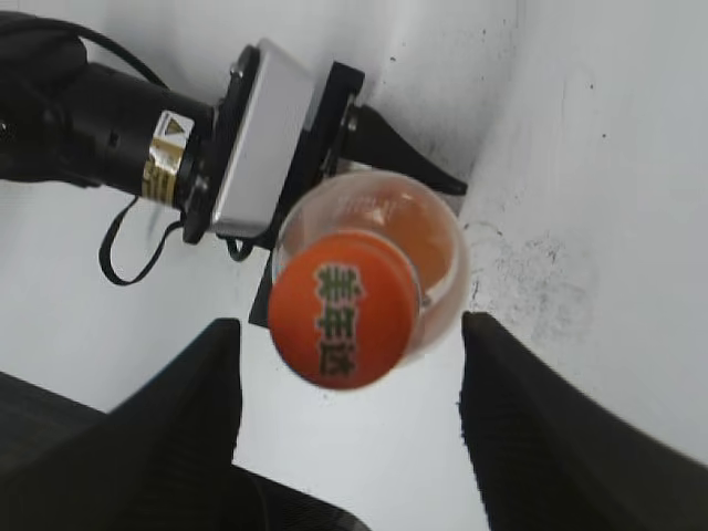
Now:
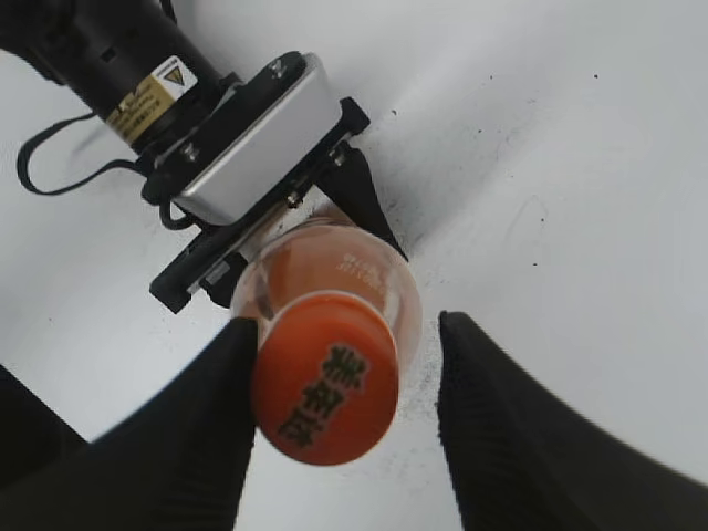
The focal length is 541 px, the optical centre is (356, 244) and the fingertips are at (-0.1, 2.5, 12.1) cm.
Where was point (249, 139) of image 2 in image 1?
[242, 146]
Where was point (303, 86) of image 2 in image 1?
[264, 72]
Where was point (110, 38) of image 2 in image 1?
[107, 125]
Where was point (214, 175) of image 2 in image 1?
[228, 192]
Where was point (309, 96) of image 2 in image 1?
[275, 78]
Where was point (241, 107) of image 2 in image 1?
[226, 122]
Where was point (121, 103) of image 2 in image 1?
[143, 174]
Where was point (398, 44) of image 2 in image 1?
out of view
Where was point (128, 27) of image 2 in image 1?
[116, 106]
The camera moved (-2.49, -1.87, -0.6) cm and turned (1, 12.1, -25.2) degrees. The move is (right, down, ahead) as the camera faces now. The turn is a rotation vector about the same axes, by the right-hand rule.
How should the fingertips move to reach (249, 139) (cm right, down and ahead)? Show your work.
Same point in image 1: (242, 146)
Lens distortion: small
With the camera's turn undone = (242, 146) rotated by (-1, -12.1, 25.2) degrees = (175, 83)
Disparity in x = 175 - 249 = -74 px
Pixels from centre = 175 - 356 = -181 px
Depth = (focal length * move right - pixels from centre * move ahead) / disparity = (541 * (-2.49) - (-181) * (-0.6)) / (-74) = (-1347.09 - 108.6) / (-74) = -1455.69 / (-74) = 19.7 cm
Right of the camera = (x - centre x) * depth / focal length = (249 - 356) * 19.7 / 541 = -3.9 cm
Down from the camera = (y - centre y) * depth / focal length = (139 - 244) * 19.7 / 541 = -3.8 cm
Offset = (right, down, depth) - fingertips = (-3.9, -3.8, 19.7) - (-0.1, 2.5, 12.1) = (-3.8, -6.3, 7.6) cm
Is that point where the fingertips would close? no
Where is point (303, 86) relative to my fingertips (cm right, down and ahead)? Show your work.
Same point in image 1: (264, 72)
Lens distortion: small
With the camera's turn undone = (264, 72) rotated by (-1, -12.1, 25.2) degrees = (231, 26)
Disparity in x = 231 - 303 = -72 px
Pixels from centre = 231 - 356 = -125 px
Depth = (focal length * move right - pixels from centre * move ahead) / disparity = (541 * (-2.49) - (-125) * (-0.6)) / (-72) = (-1347.09 - 75) / (-72) = -1422.09 / (-72) = 19.8 cm
Right of the camera = (x - centre x) * depth / focal length = (303 - 356) * 19.8 / 541 = -1.9 cm
Down from the camera = (y - centre y) * depth / focal length = (86 - 244) * 19.8 / 541 = -5.8 cm
Offset = (right, down, depth) - fingertips = (-1.9, -5.8, 19.8) - (-0.1, 2.5, 12.1) = (-1.8, -8.3, 7.7) cm
Is that point where the fingertips would close? no
